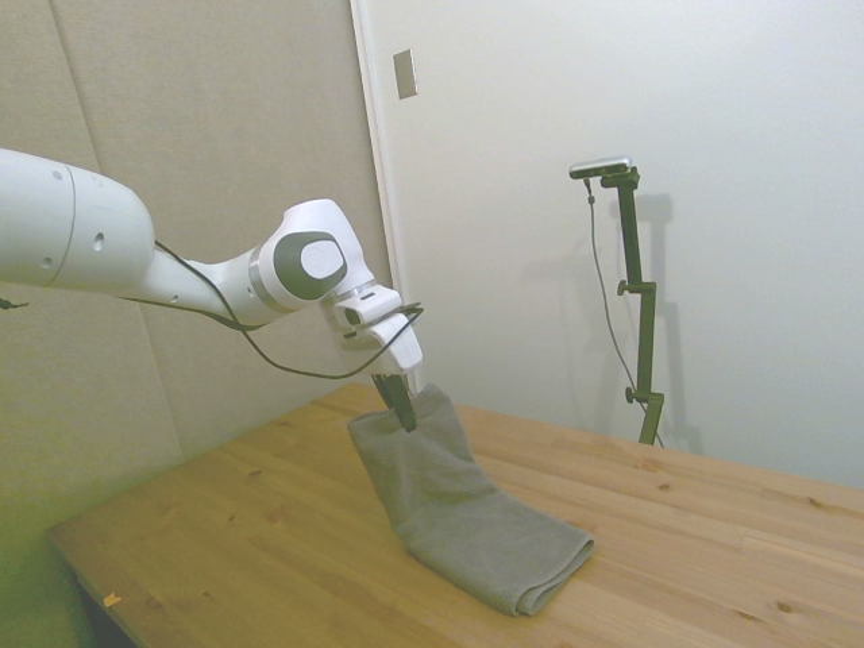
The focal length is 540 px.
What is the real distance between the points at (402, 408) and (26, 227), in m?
0.493
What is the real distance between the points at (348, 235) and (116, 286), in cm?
30.0
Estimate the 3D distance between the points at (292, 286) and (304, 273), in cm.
2.1
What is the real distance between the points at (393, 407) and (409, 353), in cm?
12.9
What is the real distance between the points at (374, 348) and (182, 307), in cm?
24.3
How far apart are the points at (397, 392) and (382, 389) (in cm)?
2.9
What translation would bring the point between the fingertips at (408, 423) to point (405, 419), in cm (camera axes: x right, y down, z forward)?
-0.3, -0.8, -1.3
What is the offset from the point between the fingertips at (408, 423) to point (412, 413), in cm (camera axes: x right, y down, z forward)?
0.6, -1.5, -0.7
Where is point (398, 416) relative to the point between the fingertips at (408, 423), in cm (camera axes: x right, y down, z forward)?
-1.3, -1.2, -1.1
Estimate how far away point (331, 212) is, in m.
0.714
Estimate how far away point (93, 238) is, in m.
0.451
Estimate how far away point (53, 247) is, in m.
0.431
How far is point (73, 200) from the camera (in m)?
0.438
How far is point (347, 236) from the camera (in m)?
0.722
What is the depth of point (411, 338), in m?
0.693
